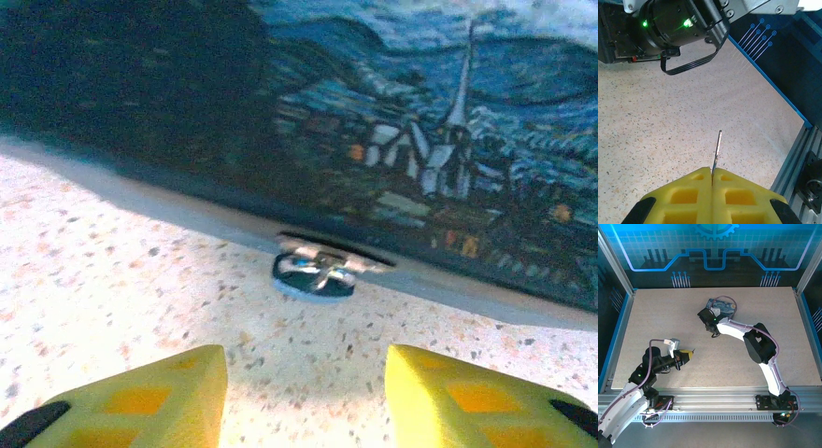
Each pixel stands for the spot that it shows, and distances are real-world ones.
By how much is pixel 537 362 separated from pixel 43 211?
0.608 feet

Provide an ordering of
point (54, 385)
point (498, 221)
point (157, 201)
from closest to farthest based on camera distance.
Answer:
point (498, 221), point (157, 201), point (54, 385)

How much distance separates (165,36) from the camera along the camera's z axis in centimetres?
6.4

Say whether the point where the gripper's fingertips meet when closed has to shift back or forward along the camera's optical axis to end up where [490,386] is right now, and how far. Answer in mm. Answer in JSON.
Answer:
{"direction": "back", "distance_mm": 23}

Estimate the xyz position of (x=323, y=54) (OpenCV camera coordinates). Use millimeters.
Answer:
(4, -31, 65)

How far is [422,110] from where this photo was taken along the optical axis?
0.063 meters

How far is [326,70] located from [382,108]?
1.2cm

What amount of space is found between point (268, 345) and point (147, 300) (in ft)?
0.147

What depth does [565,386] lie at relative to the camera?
0.128 metres

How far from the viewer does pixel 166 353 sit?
0.405 feet

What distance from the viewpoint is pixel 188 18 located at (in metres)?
0.065

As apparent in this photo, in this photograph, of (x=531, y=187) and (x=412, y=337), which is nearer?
(x=531, y=187)

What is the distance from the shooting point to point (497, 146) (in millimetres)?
63

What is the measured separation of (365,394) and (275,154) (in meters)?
0.097

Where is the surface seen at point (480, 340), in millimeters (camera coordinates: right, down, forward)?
(64, 40, 129)

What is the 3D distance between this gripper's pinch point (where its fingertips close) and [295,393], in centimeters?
3.7

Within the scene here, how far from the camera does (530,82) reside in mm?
65

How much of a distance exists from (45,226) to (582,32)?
16.1 centimetres

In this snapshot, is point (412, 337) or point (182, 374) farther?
point (412, 337)

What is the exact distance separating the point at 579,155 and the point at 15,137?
96mm

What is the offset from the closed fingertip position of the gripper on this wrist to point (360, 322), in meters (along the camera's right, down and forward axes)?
(0.020, -0.001, 0.036)

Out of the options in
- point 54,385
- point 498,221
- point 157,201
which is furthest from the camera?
point 54,385

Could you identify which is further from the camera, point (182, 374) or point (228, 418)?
point (228, 418)

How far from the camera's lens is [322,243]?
6.7 cm

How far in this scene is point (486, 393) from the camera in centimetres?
7.0

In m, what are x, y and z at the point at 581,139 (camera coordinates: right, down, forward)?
(0.050, -0.016, 0.064)

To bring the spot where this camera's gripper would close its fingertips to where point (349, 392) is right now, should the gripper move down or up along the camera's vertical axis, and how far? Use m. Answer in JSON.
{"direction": "down", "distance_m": 0.021}
